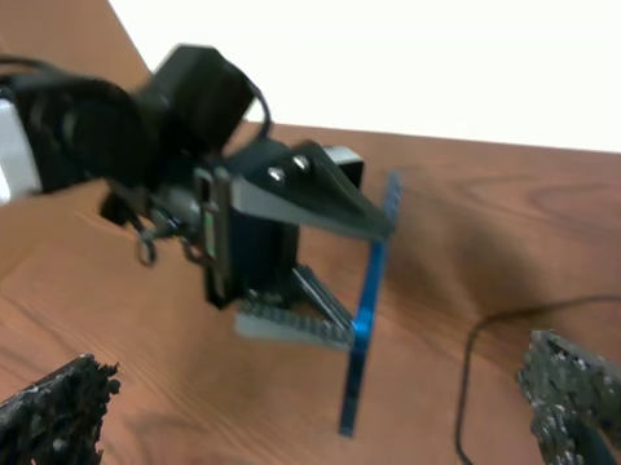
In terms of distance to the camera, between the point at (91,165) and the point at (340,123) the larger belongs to the point at (340,123).
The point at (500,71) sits 21.3 inches from the camera.
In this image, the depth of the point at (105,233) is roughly 30.3 inches.
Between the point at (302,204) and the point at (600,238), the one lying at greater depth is the point at (600,238).
